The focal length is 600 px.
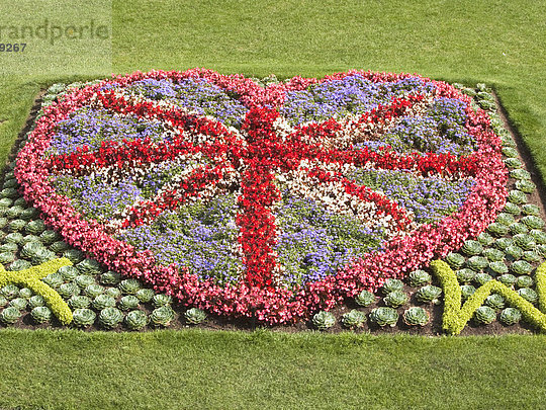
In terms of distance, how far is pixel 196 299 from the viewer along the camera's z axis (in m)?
9.40

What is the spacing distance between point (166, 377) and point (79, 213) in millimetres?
3782

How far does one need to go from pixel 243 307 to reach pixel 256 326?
37cm

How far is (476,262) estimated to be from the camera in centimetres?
1017

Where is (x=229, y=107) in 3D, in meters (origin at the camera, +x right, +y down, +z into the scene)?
(-0.95, -2.10, 13.06)

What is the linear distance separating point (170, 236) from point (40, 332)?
2546 mm

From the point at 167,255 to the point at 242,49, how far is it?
8.53 m

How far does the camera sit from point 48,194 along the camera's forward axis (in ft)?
36.6

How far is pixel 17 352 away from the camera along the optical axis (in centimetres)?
881

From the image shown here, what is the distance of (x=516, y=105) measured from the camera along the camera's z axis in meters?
14.3

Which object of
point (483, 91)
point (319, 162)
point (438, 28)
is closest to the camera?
point (319, 162)

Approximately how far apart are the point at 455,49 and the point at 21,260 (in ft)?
41.4

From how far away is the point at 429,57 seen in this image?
1642cm

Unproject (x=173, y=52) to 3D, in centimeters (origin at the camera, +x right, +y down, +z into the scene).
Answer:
(-274, -420, 1657)

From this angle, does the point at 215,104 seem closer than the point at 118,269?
No

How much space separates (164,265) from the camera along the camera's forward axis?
32.2ft

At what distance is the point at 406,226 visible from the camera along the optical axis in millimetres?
10564

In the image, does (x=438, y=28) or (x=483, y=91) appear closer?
(x=483, y=91)

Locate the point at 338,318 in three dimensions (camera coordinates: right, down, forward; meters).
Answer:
(1.02, 1.77, 9.42)

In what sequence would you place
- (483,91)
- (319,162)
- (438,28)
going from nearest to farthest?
(319,162) < (483,91) < (438,28)

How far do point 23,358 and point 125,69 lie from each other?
908 centimetres

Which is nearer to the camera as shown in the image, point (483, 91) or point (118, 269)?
point (118, 269)

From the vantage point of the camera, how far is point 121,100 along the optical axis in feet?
43.5
